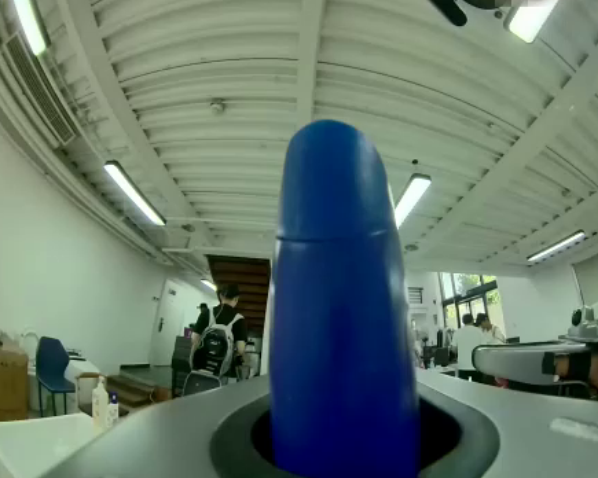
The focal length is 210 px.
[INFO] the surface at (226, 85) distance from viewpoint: 149 cm
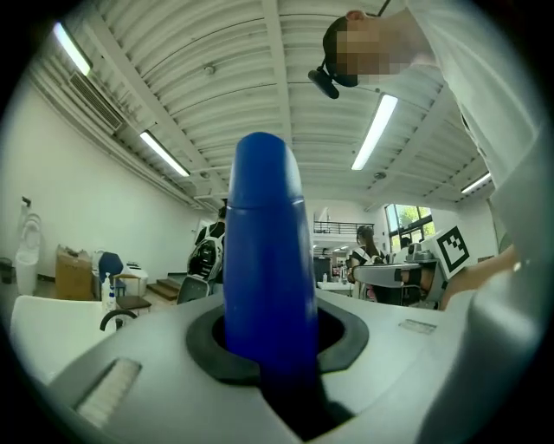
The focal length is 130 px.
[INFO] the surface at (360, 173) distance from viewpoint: 233 cm
